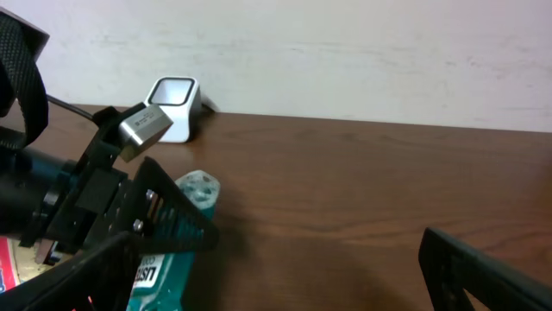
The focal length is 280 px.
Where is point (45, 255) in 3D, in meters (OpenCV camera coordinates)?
(-0.128, 0.057, 0.156)

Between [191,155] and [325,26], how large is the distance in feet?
1.106

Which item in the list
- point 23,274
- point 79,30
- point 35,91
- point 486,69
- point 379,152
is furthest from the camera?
point 79,30

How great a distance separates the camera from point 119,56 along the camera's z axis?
1.918 ft

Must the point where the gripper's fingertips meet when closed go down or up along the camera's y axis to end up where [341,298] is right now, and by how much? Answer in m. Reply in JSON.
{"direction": "down", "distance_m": 0.097}

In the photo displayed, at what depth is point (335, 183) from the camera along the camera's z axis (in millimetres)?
405

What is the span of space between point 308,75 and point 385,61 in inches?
5.90

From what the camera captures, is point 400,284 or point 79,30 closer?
point 400,284

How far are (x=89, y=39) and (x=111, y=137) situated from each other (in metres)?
0.503

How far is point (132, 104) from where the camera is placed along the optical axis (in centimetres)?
63.7

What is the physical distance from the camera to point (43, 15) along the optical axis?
0.560 m

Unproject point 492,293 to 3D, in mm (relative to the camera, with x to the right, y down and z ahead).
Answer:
(52, 33, 65)

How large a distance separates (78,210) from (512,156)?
621 millimetres

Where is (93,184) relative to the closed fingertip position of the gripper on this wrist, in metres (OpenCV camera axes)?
(-0.107, -0.017, 0.071)

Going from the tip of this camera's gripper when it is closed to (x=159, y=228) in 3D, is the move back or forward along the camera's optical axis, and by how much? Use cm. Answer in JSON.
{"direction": "forward", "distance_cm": 8.9}

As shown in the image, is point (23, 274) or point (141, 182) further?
point (23, 274)

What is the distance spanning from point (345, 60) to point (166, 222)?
1.541 feet

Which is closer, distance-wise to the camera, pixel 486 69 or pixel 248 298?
pixel 248 298

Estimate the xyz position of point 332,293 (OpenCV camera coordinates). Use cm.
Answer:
(5.5, 12.9, 25.8)

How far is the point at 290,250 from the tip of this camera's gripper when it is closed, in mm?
218

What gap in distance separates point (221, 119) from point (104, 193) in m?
0.437

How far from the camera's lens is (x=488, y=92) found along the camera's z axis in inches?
21.42

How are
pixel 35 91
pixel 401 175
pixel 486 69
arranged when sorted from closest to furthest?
1. pixel 35 91
2. pixel 401 175
3. pixel 486 69

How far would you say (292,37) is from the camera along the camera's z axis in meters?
0.531

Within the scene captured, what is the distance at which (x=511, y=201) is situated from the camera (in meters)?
0.379

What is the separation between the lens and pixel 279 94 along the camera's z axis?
0.589 m

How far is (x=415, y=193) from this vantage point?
389 mm
